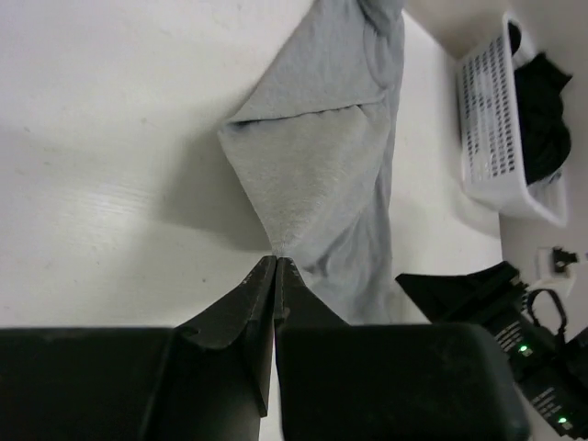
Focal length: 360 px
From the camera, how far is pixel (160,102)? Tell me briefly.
11.6 inches, roughly.
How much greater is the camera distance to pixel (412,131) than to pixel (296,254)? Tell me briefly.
Depth difference is 7.9 inches.
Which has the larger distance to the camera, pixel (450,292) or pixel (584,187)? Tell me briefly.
Farther: pixel (584,187)
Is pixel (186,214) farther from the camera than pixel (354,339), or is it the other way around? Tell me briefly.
Pixel (186,214) is the farther one.
